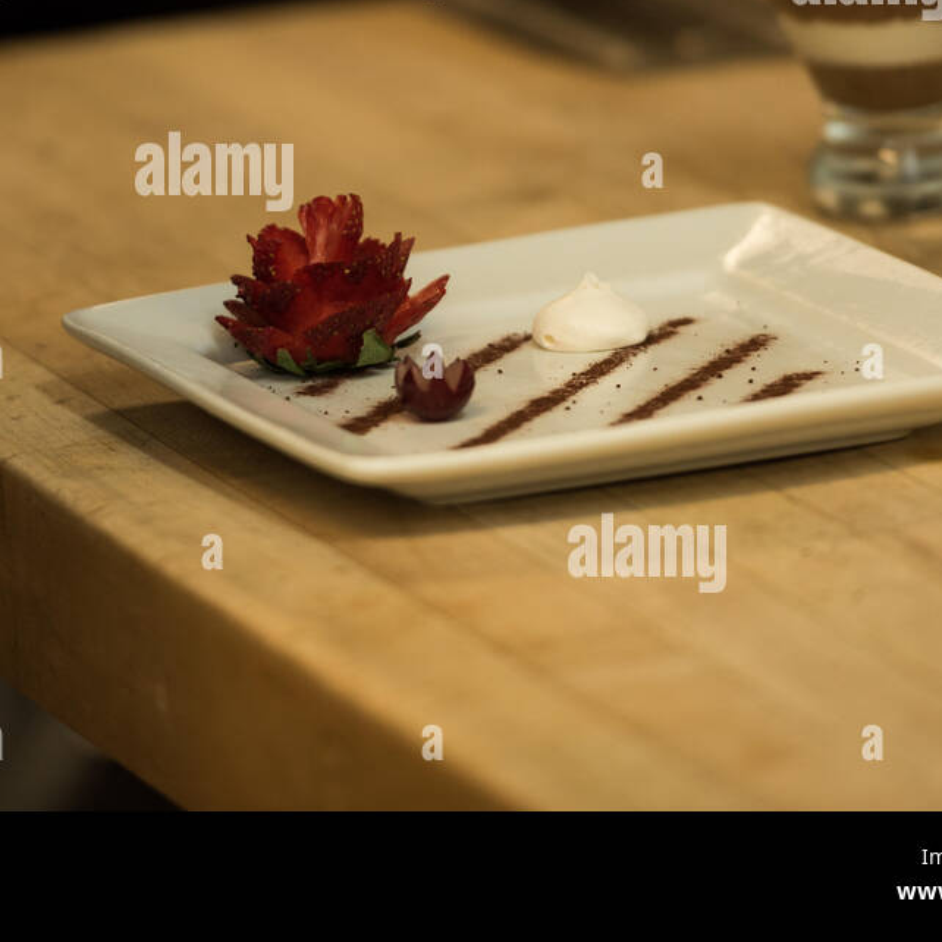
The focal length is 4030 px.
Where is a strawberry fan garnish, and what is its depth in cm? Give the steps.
Pixel: (327, 294)
Edges: (214, 319), (443, 275)
Apparent span = √((443 - 214)² + (319 - 275)²) = 233 px
Physical span ≈ 6.1 cm
Distance = focal length × physical span / apparent span = 4030 × 6.1 / 233 = 105.5 cm
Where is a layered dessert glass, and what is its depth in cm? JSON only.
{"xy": [888, 13], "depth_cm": 120.5}
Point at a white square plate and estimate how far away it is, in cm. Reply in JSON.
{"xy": [589, 432], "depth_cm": 98.6}
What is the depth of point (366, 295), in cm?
105.7
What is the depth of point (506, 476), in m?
0.993
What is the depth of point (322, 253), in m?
1.068
